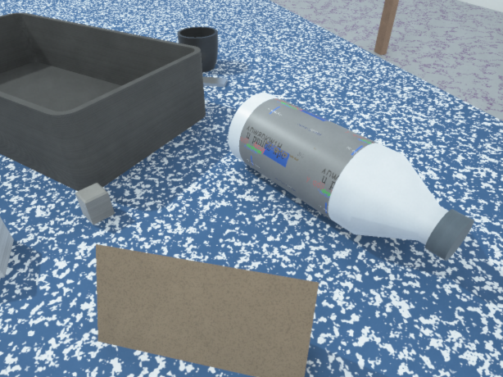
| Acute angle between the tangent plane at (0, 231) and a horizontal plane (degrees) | 90° |
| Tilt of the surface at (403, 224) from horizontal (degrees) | 79° |
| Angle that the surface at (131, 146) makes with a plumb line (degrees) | 0° |
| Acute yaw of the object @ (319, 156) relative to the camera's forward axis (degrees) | 42° |
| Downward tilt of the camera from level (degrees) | 38° |
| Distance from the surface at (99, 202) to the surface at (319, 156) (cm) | 16.9 cm |
